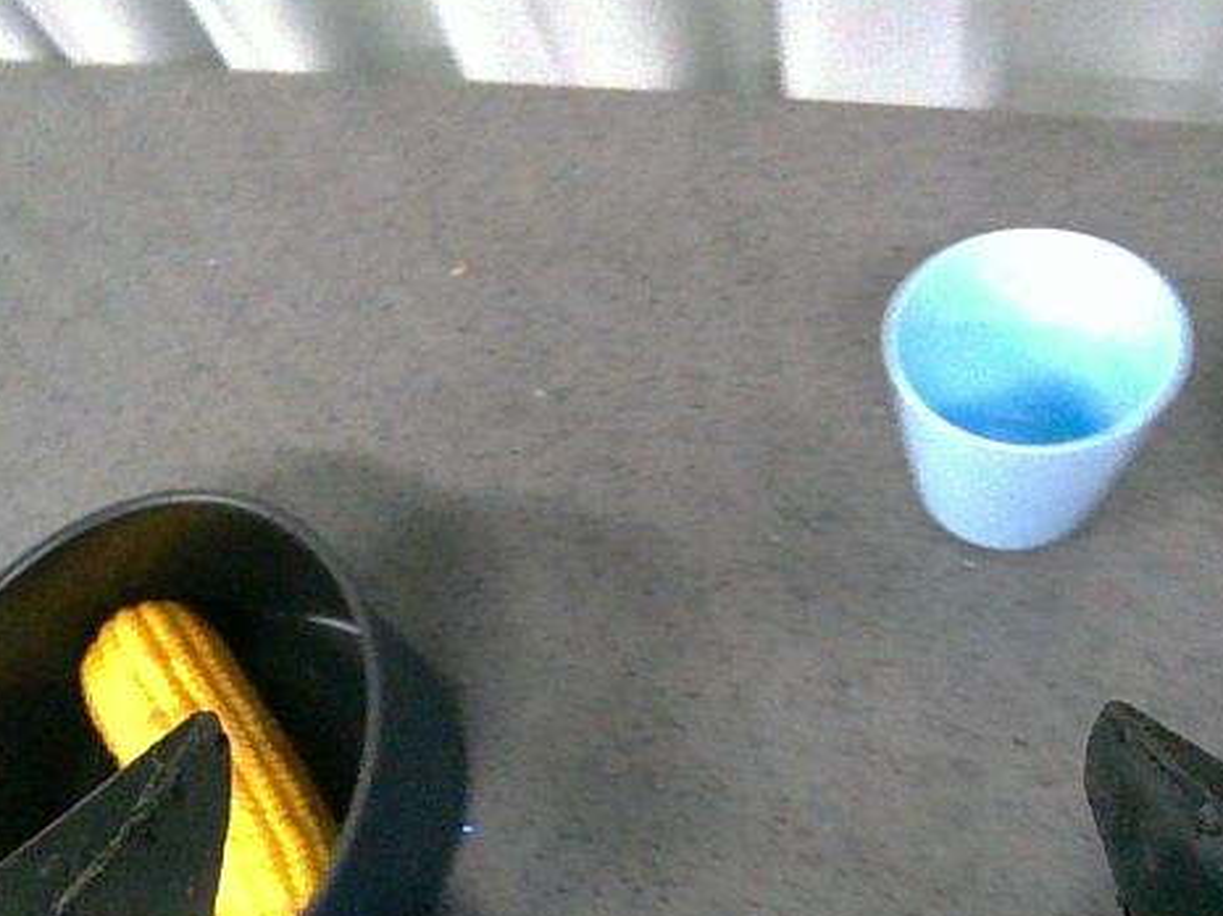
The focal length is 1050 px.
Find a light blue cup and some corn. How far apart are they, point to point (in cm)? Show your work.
Light blue cup: at (1037, 346), depth ≈ 32.3 cm
Corn: at (156, 667), depth ≈ 35.5 cm
Gap in the image plane ≈ 30.4 cm
Depth gap = 35.5 - 32.3 = 3.2 cm
Distance = √(gap in the image plane² + depth gap²) = √(30.4² + 3.2²) = 30.6 cm
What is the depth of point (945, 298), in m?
0.314
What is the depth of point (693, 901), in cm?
32.0
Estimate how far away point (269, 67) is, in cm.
60.0
